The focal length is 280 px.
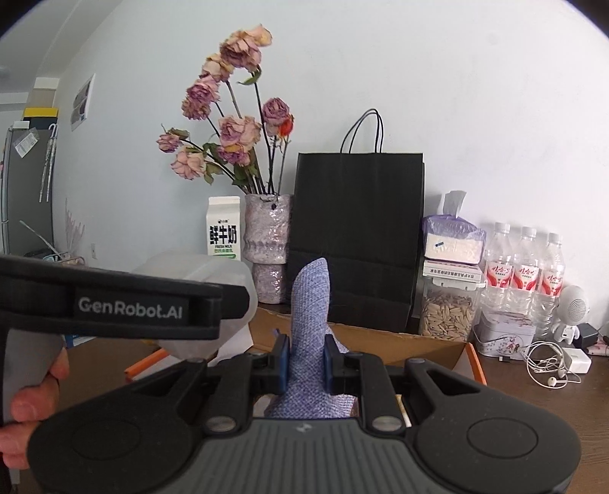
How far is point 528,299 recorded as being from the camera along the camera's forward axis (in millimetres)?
424

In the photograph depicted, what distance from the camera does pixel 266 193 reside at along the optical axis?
59.4 cm

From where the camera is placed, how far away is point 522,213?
0.437 metres

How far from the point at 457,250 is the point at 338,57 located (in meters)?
0.523

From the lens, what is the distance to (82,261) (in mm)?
1347

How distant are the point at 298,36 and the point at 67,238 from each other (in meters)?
2.015

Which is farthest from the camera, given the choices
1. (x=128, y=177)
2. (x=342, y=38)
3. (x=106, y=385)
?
(x=128, y=177)

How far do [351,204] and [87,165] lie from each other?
1.613m

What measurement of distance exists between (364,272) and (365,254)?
0.032 m

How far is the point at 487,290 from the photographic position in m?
0.460

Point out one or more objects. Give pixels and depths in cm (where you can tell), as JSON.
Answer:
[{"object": "container", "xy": [213, 274]}, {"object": "tin", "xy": [506, 334], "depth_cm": 38.3}, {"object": "seed jar", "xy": [447, 312], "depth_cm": 44.1}, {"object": "blue-purple woven cloth", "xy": [310, 300], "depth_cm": 14.3}]

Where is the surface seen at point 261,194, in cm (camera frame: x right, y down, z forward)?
(-9.1, -16.5, 56.5)

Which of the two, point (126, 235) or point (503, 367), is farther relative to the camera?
point (126, 235)

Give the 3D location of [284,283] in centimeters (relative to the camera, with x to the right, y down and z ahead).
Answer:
(-4.6, 2.0, 62.4)

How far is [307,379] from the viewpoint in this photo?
0.118 metres

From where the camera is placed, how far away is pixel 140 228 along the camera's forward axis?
3.268 feet

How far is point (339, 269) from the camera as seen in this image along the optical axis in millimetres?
533

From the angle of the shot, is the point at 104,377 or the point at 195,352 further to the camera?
the point at 104,377
